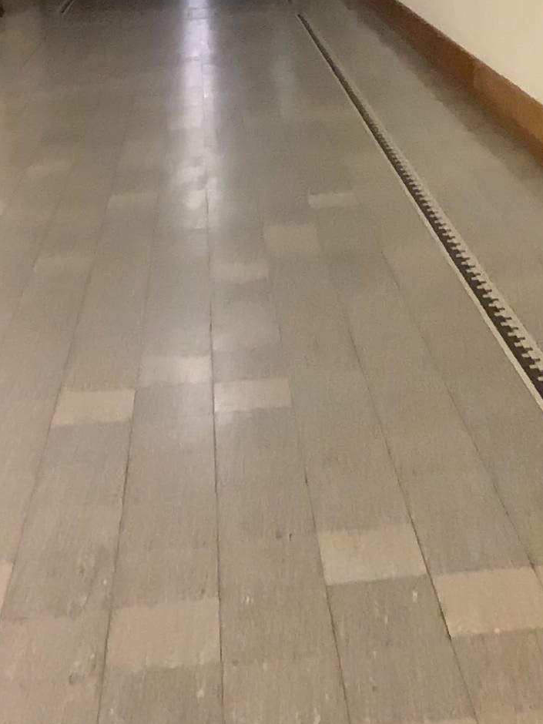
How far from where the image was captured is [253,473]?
282cm

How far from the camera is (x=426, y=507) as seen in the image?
2.62m

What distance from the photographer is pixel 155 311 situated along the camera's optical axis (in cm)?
379

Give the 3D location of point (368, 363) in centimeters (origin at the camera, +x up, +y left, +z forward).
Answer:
(0, -26, 335)

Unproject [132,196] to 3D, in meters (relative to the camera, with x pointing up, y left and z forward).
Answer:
(0.67, 0.56, 4.94)

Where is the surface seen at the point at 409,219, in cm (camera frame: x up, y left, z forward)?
(52, -50, 448)

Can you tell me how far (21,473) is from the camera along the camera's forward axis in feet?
9.41

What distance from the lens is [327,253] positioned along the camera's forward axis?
4191 millimetres

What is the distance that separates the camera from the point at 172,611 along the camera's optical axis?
2.32 meters

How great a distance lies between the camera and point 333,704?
80.6 inches

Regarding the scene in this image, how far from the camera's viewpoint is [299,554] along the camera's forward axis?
2.48 metres

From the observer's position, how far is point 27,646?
2250 mm
